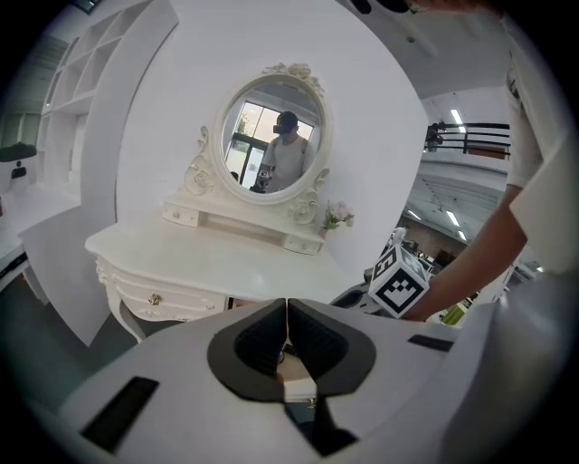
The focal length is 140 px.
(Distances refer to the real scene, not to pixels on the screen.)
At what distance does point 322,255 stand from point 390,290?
0.544 metres

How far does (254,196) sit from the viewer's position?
61.0 centimetres

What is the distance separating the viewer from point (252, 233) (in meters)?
0.641

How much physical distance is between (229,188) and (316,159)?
425mm

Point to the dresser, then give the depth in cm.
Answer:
(209, 258), 38.2 cm

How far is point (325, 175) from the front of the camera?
632 millimetres

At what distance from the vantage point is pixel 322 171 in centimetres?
62.1

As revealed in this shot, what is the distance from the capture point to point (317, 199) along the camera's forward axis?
2.194 feet

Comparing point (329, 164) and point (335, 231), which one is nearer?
point (329, 164)

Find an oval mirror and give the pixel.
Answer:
[272, 137]

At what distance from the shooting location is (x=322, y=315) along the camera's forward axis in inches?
3.00

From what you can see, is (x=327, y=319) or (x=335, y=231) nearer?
(x=327, y=319)

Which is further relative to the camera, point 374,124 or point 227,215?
point 374,124

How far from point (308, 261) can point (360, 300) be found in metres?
0.371

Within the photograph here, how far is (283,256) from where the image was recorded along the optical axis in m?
0.554

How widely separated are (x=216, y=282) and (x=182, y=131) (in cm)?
65.3

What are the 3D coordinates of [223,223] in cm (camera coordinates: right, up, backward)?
(-30.9, 4.6, -61.0)

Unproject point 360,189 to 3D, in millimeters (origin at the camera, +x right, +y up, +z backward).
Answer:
(417, 250, -717)

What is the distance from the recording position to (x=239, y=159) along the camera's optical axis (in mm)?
563
